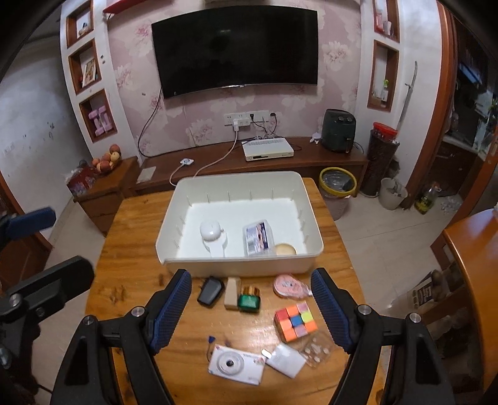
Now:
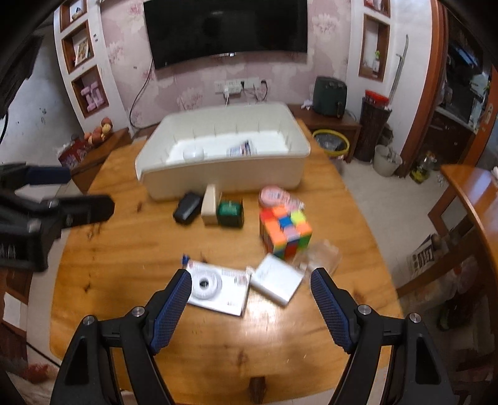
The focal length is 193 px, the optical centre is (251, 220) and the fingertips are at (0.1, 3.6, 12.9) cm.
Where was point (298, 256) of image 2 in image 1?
[303, 340]
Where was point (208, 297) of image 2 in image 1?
[233, 373]
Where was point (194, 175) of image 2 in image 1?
[215, 266]
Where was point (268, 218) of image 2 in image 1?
[283, 318]
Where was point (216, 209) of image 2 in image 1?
[237, 301]
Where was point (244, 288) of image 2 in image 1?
[261, 366]
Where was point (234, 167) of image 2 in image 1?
[253, 264]
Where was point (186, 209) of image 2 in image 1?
[210, 296]
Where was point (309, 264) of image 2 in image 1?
[312, 347]
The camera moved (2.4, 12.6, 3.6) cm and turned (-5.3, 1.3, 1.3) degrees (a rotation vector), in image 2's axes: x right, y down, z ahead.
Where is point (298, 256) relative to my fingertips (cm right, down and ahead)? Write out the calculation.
In image 1: (303, 340)
Lens distortion: too large to triangulate
Estimated depth ≈ 26.0 cm
Right of the camera ≈ 6.5 cm
Down from the camera ≈ 5.0 cm
Offset = (right, down, depth) − fingertips = (6.5, 5.0, 26.0) − (0.1, 3.6, 12.9) = (6.4, 1.4, 13.1) cm
Would the fingertips close on that exact spot? no
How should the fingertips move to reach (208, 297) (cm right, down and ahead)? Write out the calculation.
In image 1: (233, 373)
Lens distortion: too large to triangulate
Estimated depth ≈ 21.5 cm
Right of the camera ≈ -5.3 cm
Down from the camera ≈ 9.3 cm
Offset = (right, down, depth) − fingertips = (-5.3, 9.3, 21.5) − (0.1, 3.6, 12.9) = (-5.4, 5.7, 8.6) cm
Would the fingertips close on that exact spot? no
